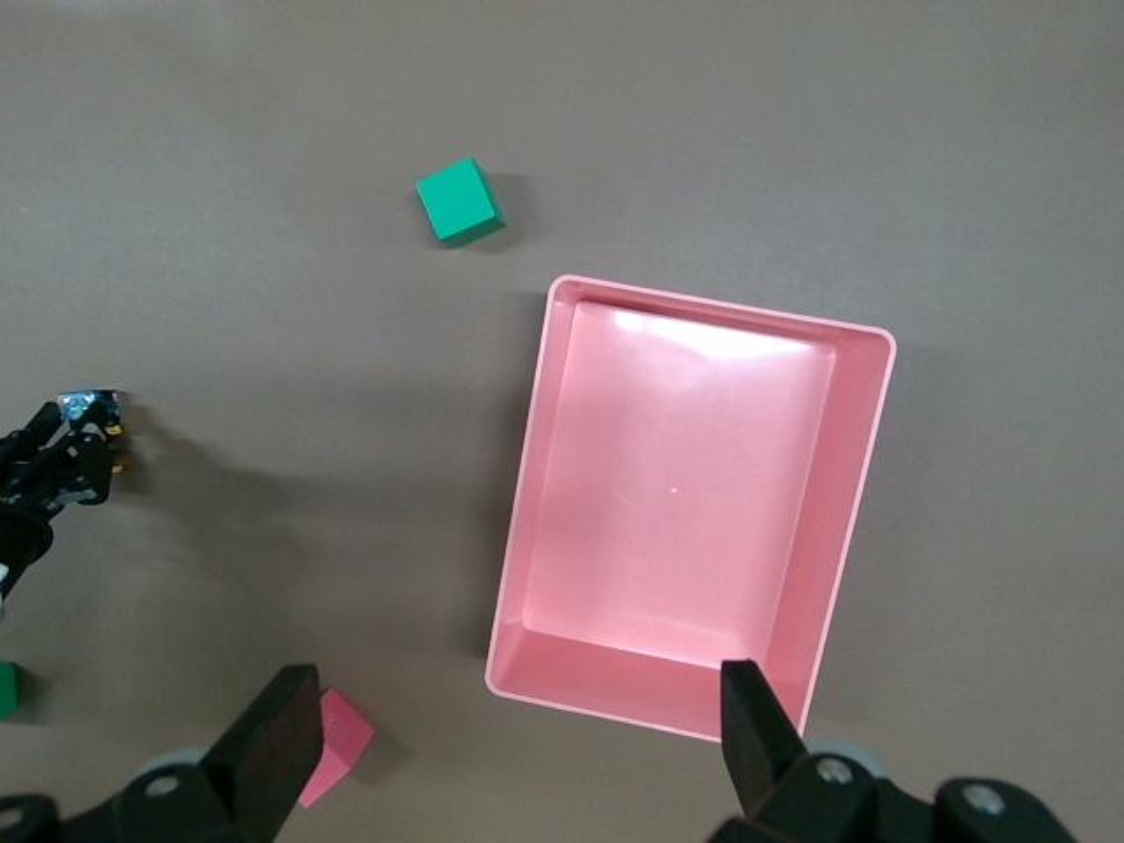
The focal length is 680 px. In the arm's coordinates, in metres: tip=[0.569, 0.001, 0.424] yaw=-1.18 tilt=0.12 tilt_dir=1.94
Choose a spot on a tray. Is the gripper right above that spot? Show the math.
Tray: pixel (529, 476)
Going straight down, the gripper lands at: (609, 437)
Gap right in the picture: about -0.059 m
Gap up in the picture: about -0.021 m
Picture right, in the arm's axes = (cos(yaw), sin(yaw)) = (cos(-1.18), sin(-1.18)) = (0.381, -0.925)
Picture up, in the arm's axes = (-sin(yaw), cos(yaw)) = (0.925, 0.381)
Move = gap right * picture right + gap up * picture up = -0.059 * (0.381, -0.925) + (-0.021) * (0.925, 0.381) = (-0.042, 0.047) m
Target = tip + move = (0.569, 0.001) + (-0.042, 0.047) = (0.527, 0.048) m
Length of the move = sqrt((-0.042)^2 + 0.047^2) = 0.063 m
Lined up (within 0.02 m)? 0.063 >= 0.02, so no
